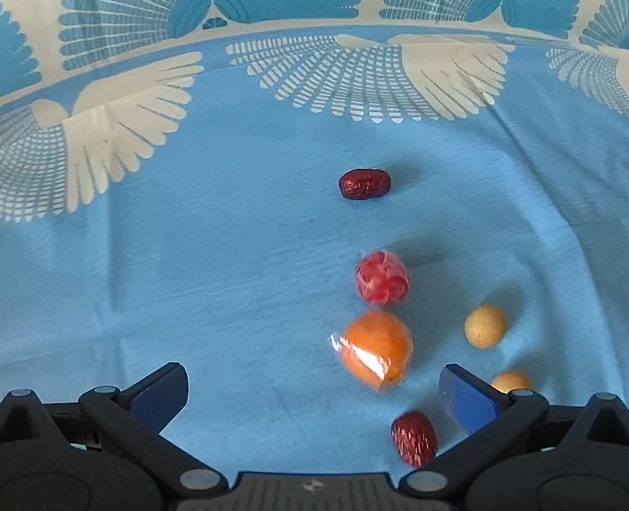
[request] How far away does the wrapped orange fruit sit from the point where this was shot? If something is missing from the image, reply "null".
[reply] 184 mm
[request] Which one is more distant from the lens: pixel (267,441) or pixel (265,125)?
[reply] pixel (265,125)
[request] Find a dark red date and give the pixel. If something is missing from the image, reply "null".
[reply] (364,183)
[request] Tell me the distance from the viewpoint to the blue cloth at (172,265). If something is missing from the image, reply "null".
[reply] 231 mm
[request] Less than 440 mm from the camera: is that where pixel (383,387) is? Yes or no?
[reply] yes
